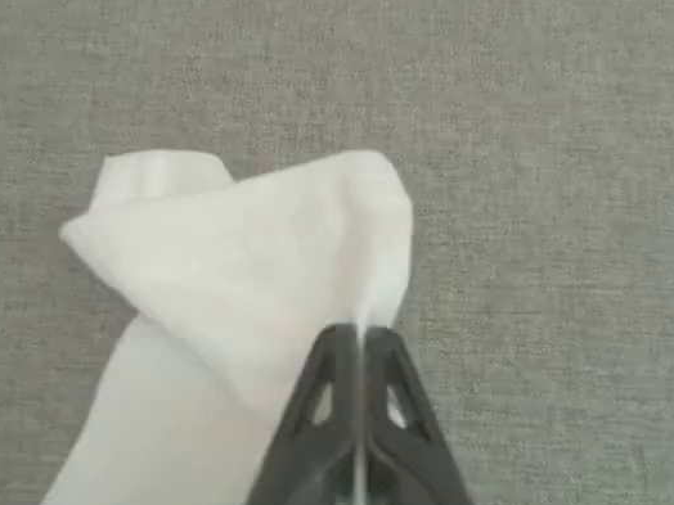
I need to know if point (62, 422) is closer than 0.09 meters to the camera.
no

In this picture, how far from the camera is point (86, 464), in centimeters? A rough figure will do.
around 14 centimeters

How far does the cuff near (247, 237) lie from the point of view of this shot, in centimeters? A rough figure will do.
around 14 centimeters

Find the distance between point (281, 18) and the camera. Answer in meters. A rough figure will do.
around 0.18 meters

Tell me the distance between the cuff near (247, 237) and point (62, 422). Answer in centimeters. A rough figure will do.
around 6 centimeters

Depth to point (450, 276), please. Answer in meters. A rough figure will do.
around 0.15 meters

